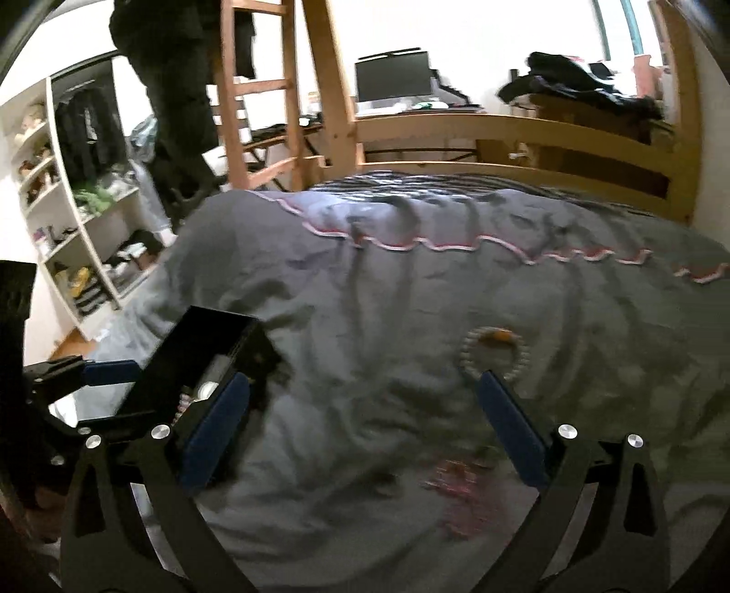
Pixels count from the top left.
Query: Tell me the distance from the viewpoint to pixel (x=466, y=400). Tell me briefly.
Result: By my estimate, pixel (x=466, y=400) is 0.221 m from the camera.
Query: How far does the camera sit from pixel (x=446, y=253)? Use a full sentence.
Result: From the viewpoint of this photo, pixel (x=446, y=253) is 0.365 m away.
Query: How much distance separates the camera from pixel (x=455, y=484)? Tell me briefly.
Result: Pixel (x=455, y=484) has a depth from the camera of 0.176 m.
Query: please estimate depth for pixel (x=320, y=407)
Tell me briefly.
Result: In camera coordinates, pixel (x=320, y=407) has a depth of 0.238 m.
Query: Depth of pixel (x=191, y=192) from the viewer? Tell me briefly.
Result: The z-distance from the camera to pixel (x=191, y=192) is 1.211 m.
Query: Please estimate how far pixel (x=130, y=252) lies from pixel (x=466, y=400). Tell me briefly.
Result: Pixel (x=130, y=252) and pixel (x=466, y=400) sit about 2.416 m from each other.
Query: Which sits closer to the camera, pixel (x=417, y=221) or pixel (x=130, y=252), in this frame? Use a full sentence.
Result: Between pixel (x=417, y=221) and pixel (x=130, y=252), the lens is nearest to pixel (x=417, y=221).
